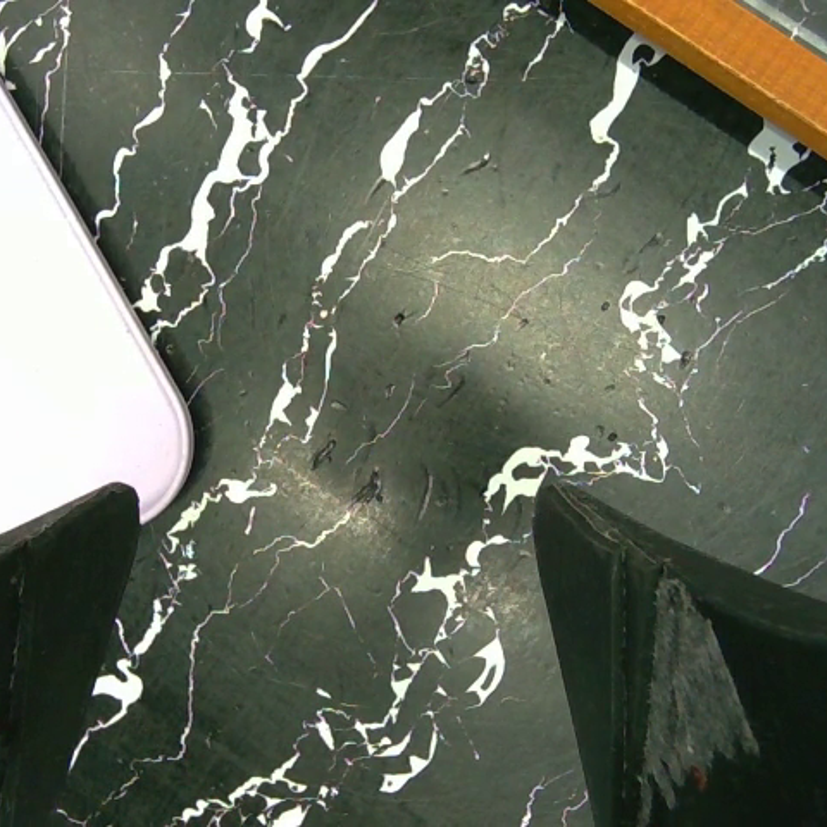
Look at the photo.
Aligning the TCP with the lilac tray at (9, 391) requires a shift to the left.
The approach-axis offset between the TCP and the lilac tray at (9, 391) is 9.9 centimeters.
